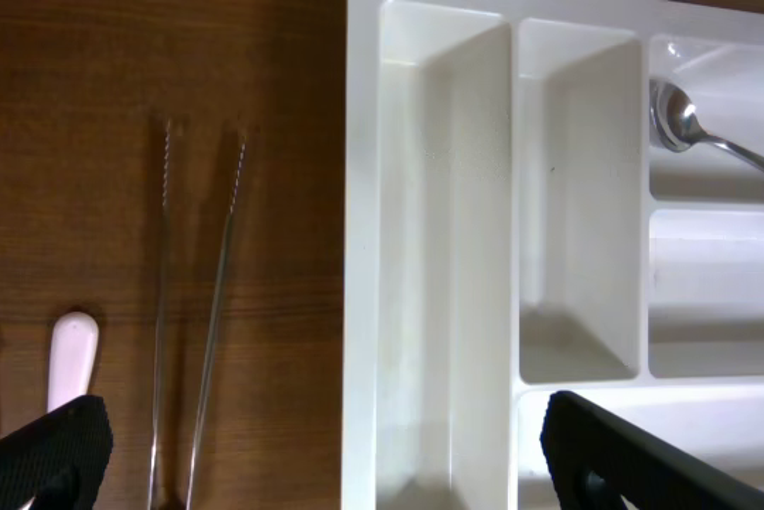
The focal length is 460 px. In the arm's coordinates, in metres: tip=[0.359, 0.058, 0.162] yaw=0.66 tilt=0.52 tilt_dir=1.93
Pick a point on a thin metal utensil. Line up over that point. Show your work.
Thin metal utensil: pixel (229, 220)
Spot straight below the gripper: (275, 327)
Gap right in the picture ≈ -0.028 m
Gap up in the picture ≈ 0.061 m
Picture right, in the arm's axes = (cos(yaw), sin(yaw)) = (cos(0.66), sin(0.66)) = (0.790, 0.613)
Picture up, in the arm's axes = (-sin(yaw), cos(yaw)) = (-0.613, 0.790)
Move = gap right × picture right + gap up × picture up = -0.028 × (0.790, 0.613) + 0.061 × (-0.613, 0.790) = (-0.060, 0.031) m
New position = tip + move = (0.359, 0.058) + (-0.060, 0.031) = (0.299, 0.089) m
Length of the move = √((-0.060)² + 0.031²) = 0.068 m
Already lined up (within 0.02 m)? 0.068 ≥ 0.02, so no
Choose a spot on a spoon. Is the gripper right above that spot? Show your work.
Spoon: pixel (678, 133)
Spot straight below the gripper: (275, 327)
Gap right in the picture ≈ 0.256 m
Gap up in the picture ≈ 0.125 m
Picture right, in the arm's axes = (cos(yaw), sin(yaw)) = (cos(0.66), sin(0.66)) = (0.790, 0.613)
Picture up, in the arm's axes = (-sin(yaw), cos(yaw)) = (-0.613, 0.790)
Move = gap right × picture right + gap up × picture up = 0.256 × (0.790, 0.613) + 0.125 × (-0.613, 0.790) = (0.126, 0.256) m
New position = tip + move = (0.359, 0.058) + (0.126, 0.256) = (0.485, 0.314) m
Length of the move = √(0.126² + 0.256²) = 0.285 m
Lined up (within 0.02 m)? 0.285 ≥ 0.02, so no
